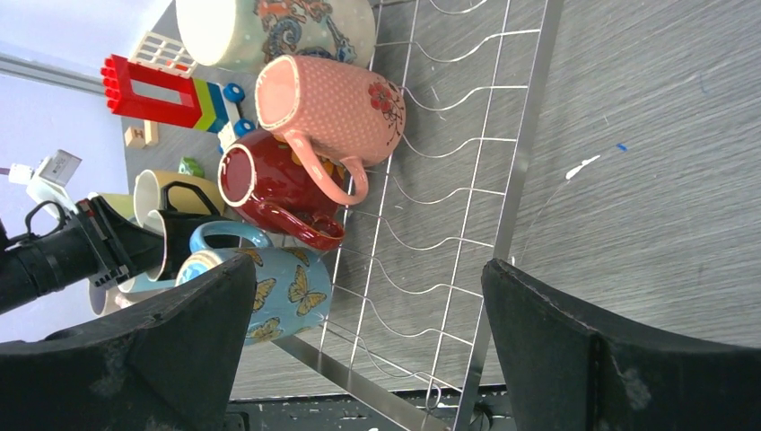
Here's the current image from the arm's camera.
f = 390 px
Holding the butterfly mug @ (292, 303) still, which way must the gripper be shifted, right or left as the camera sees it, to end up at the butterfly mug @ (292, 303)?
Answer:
left
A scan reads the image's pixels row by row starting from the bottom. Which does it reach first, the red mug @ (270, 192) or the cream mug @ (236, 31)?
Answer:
the red mug
